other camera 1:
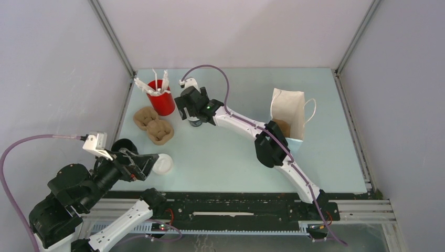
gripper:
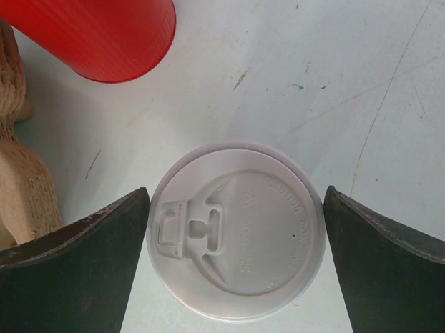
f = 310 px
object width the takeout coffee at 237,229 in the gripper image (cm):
8.3
